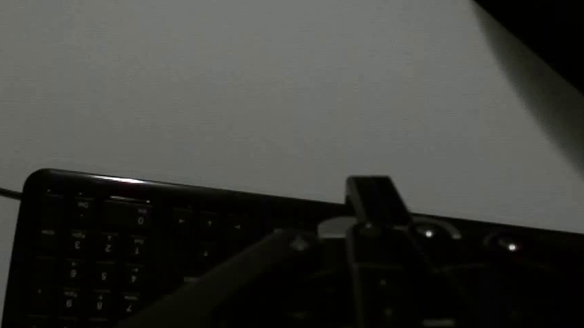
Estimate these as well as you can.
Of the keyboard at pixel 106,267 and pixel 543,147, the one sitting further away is pixel 543,147.
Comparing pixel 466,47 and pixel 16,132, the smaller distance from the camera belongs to pixel 16,132.
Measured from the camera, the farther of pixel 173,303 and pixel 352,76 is pixel 352,76.
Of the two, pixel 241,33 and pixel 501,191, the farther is pixel 501,191.
